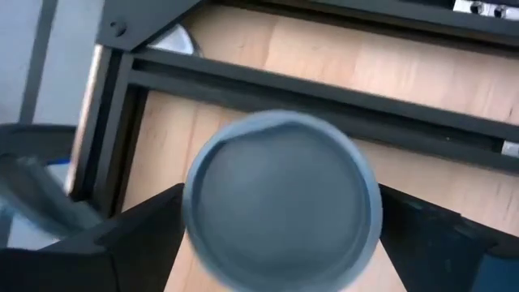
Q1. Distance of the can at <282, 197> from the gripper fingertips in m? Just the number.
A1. 0.009

